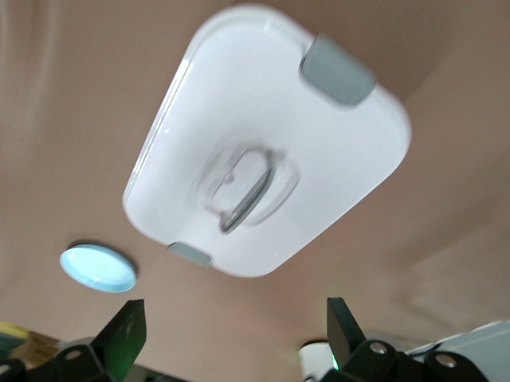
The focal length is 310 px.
Q: Find the true width of the green component @ column 328, row 67. (in cm) Use a full sentence.
A: The real-world width of the green component @ column 328, row 67 is close to 3.7 centimeters.
Q: If you measured the green component @ column 328, row 67 with a tape, what would you get along its longest side, in cm? Use a full sentence.
A: Measured along its longest side, the green component @ column 328, row 67 is about 6.5 centimeters.
Q: Say how far the green component @ column 328, row 67 is from the light blue plate @ column 98, row 267. (in cm) Use a full sentence.
A: A string stretched from the green component @ column 328, row 67 to the light blue plate @ column 98, row 267 would measure 75.8 centimeters.
Q: what depth is the light blue plate at
(in cm) Use a full sentence.
A: The light blue plate is at a depth of 77.8 centimeters.
